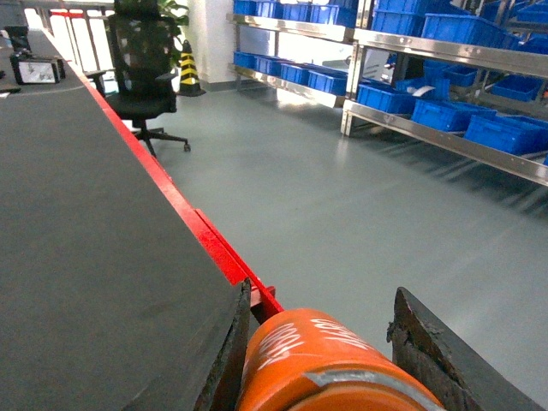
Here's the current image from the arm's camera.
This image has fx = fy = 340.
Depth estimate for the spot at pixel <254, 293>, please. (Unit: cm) 48.1 cm
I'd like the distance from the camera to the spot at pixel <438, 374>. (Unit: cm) 7.1 cm
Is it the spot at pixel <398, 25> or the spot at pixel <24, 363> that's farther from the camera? the spot at pixel <398, 25>
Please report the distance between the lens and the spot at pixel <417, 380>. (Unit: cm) 7.9 cm
